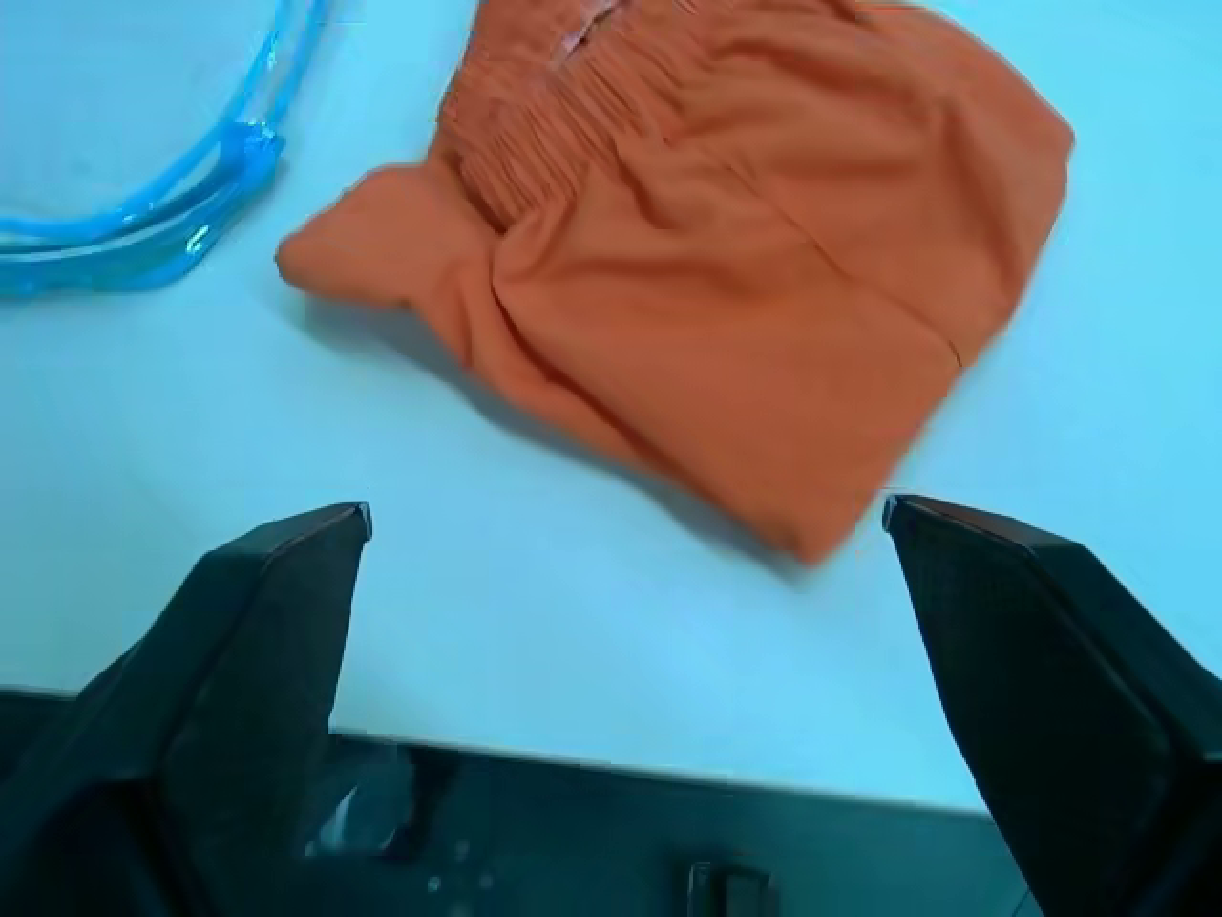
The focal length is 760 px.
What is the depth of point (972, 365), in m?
0.22
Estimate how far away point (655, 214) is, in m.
0.23
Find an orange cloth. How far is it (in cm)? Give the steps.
Pixel: (722, 234)
Opposite edges: (463, 66), (980, 349)
Span in the image = √((980 − 463)² + (349 − 66)²) = 589 px
True span ≈ 18.3 cm
Distance = focal length × true span / span in the image = 760 × 18.3 / 589 = 23.6 cm
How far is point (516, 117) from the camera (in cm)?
23.0
